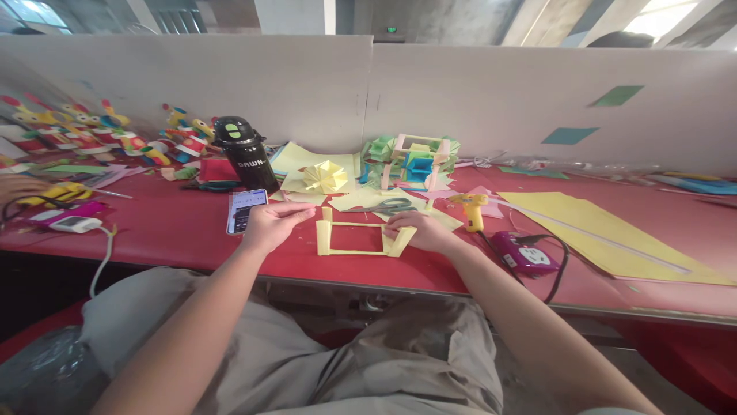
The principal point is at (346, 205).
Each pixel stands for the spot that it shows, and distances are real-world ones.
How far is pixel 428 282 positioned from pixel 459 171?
1.793 ft

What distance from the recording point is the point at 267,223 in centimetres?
26.2

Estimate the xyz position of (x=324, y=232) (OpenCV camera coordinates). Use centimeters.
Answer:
(-3.6, 5.9, 29.8)

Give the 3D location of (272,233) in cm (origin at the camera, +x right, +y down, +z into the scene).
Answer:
(-10.6, 5.3, 26.2)

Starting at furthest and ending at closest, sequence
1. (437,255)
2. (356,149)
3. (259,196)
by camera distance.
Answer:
(356,149) → (259,196) → (437,255)

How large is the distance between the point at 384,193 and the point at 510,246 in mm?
294

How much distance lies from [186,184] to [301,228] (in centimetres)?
42.1

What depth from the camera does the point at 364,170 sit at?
0.595m

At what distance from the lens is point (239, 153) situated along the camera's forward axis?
0.404 metres

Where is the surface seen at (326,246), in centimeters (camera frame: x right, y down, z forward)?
(-3.5, 9.5, 31.5)

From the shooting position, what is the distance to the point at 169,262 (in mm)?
329

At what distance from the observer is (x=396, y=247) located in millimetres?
307

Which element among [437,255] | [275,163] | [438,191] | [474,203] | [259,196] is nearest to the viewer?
[437,255]

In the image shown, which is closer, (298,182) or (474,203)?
(474,203)

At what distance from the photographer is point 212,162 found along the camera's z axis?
51.9 cm

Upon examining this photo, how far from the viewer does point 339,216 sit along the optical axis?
0.425m

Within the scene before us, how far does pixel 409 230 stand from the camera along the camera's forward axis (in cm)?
27.8

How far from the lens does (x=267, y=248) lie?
25.8cm

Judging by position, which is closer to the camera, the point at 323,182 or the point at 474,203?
the point at 474,203

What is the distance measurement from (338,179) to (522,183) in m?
0.617

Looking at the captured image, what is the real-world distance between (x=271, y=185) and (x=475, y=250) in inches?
19.30

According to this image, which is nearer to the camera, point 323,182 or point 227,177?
point 323,182

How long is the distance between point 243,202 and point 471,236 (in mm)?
506
